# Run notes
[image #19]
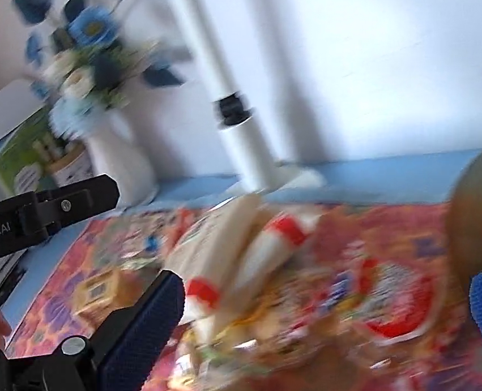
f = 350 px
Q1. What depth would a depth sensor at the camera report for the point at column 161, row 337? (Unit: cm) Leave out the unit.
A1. 9.9

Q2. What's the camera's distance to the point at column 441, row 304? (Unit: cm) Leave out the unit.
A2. 18.6

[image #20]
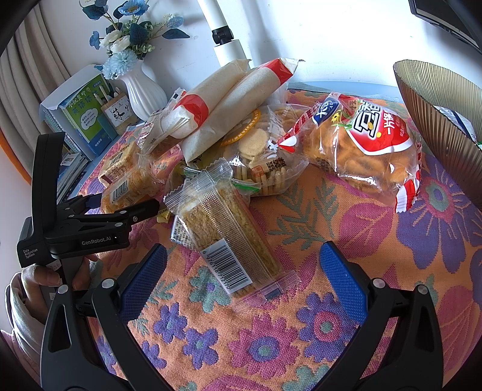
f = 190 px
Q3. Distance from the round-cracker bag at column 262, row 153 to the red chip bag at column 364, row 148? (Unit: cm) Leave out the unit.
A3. 7.1

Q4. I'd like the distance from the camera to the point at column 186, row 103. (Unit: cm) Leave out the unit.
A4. 11.3

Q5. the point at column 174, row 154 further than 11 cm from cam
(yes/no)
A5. Yes.

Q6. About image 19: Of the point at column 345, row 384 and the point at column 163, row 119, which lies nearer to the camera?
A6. point at column 345, row 384

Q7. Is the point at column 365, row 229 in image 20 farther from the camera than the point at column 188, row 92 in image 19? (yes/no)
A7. No.

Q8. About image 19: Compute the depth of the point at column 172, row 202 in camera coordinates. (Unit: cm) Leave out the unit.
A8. 52.2

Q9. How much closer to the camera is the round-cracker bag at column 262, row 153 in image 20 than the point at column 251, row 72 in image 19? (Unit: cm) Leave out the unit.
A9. 29.2

